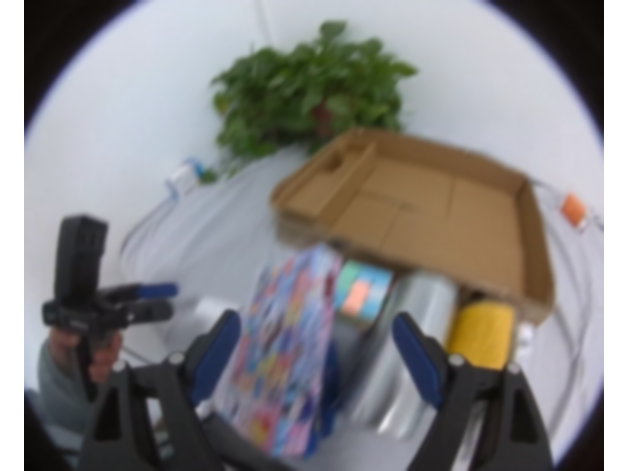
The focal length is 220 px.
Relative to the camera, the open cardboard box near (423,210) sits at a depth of 14.1 inches.
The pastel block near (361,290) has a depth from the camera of 8.9 inches.
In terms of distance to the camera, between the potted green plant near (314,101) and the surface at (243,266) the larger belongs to the potted green plant near (314,101).
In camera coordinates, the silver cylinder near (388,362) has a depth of 6.0 inches.
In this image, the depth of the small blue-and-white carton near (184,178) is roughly 21.2 inches.
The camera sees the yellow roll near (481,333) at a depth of 5.8 inches.
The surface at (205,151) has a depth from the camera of 24.3 inches.
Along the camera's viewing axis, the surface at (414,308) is 6.9 inches out.
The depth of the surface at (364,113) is 18.2 inches.
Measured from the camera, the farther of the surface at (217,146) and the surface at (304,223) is the surface at (217,146).
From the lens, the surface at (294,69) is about 16.5 inches away.
